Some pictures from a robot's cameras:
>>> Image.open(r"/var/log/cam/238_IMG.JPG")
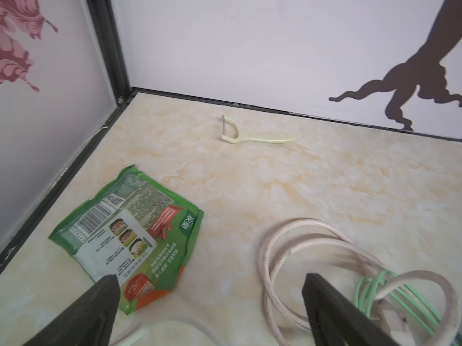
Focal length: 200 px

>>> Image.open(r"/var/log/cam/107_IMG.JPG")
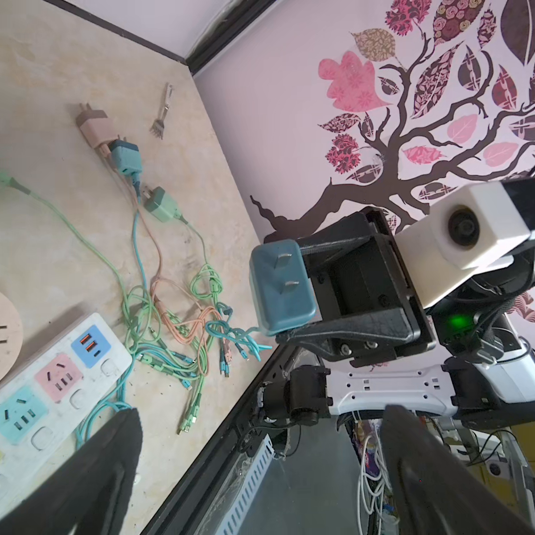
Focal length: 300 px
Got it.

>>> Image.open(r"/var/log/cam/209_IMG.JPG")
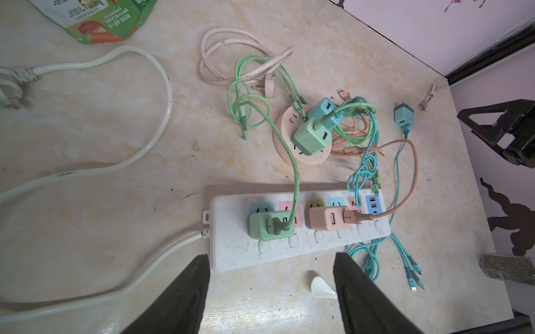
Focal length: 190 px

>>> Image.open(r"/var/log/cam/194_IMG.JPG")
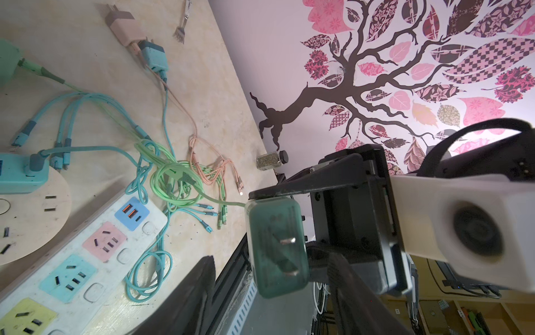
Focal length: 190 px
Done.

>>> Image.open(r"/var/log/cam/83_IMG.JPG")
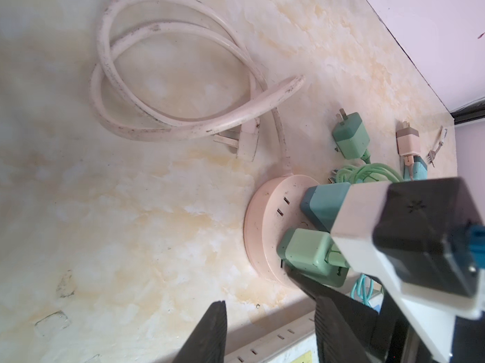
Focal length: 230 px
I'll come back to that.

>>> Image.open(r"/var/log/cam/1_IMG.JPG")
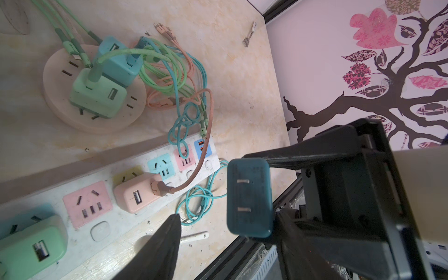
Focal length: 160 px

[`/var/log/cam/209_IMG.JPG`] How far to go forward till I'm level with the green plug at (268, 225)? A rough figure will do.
Estimated 0.08 m.
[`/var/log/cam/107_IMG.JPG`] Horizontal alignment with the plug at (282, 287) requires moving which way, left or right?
Should be right.
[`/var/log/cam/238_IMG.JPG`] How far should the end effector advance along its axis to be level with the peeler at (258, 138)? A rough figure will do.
That'd be 0.28 m.
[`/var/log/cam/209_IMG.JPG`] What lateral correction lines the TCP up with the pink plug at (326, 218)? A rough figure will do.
Something like 0.07 m right.
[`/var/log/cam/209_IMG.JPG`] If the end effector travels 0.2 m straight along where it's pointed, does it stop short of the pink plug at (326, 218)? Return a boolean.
false
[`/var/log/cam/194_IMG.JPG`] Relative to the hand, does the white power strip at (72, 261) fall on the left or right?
Left for the white power strip at (72, 261).
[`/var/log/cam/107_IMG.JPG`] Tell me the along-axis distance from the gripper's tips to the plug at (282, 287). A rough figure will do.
0.07 m.
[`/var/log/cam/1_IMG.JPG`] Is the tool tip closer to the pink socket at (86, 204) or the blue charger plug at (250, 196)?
That would be the blue charger plug.
